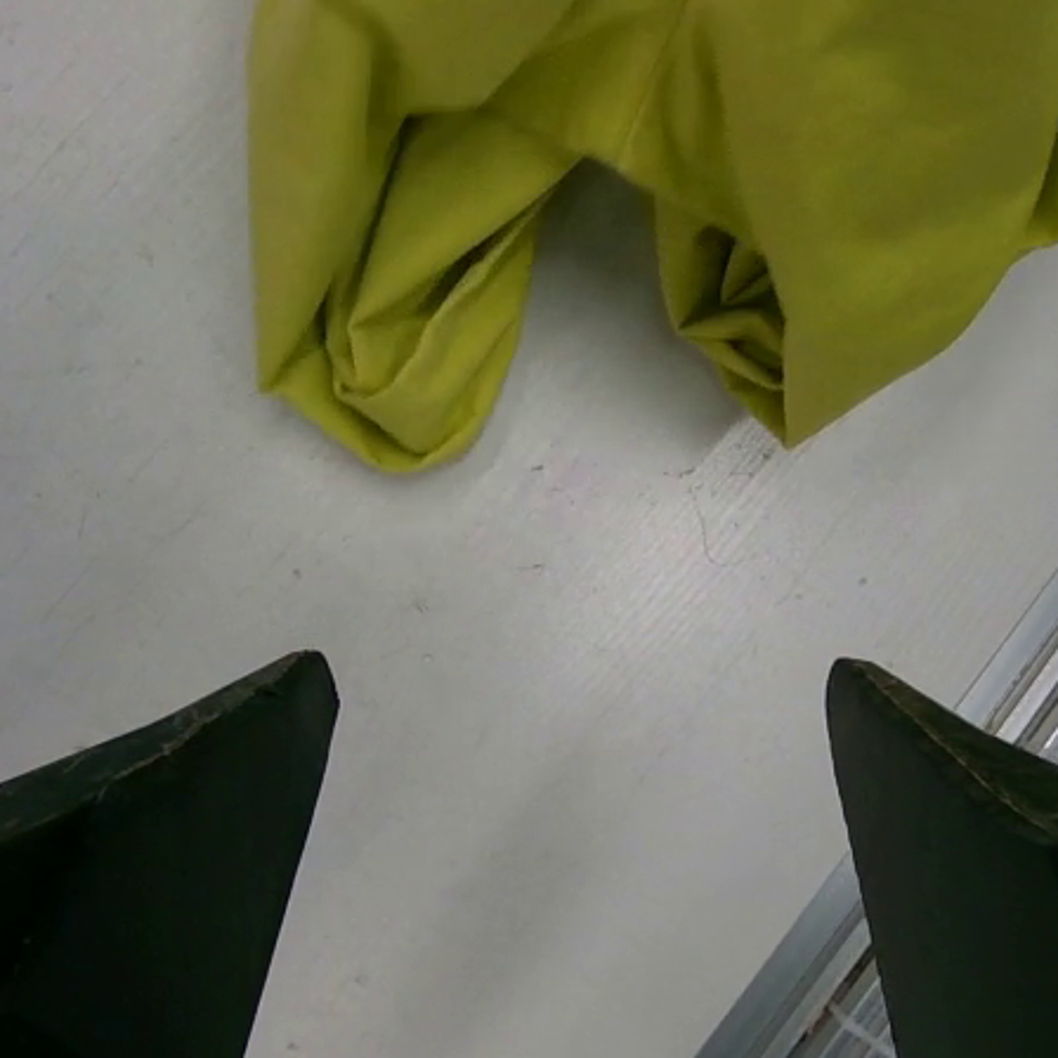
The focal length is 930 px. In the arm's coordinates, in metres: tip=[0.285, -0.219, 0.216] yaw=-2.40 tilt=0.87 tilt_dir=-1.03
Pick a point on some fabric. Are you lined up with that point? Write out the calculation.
Fabric: pixel (848, 164)
Going straight down, the gripper lands at: (475, 601)
Gap right in the image ≈ 0.075 m
Gap up in the image ≈ 0.112 m
Image right, in the arm's axes = (cos(yaw), sin(yaw)) = (cos(-2.40), sin(-2.40)) = (-0.737, -0.675)
Image up, in the arm's axes = (-sin(yaw), cos(yaw)) = (0.675, -0.737)
Move = gap right × image right + gap up × image up = 0.075 × (-0.737, -0.675) + 0.112 × (0.675, -0.737) = (0.020, -0.133) m
Goal = tip + move = (0.285, -0.219) + (0.020, -0.133) = (0.305, -0.352) m
Distance to move = √(0.020² + (-0.133)²) = 0.134 m
Lined up (within 0.02 m)? 0.134 ≥ 0.02, so no
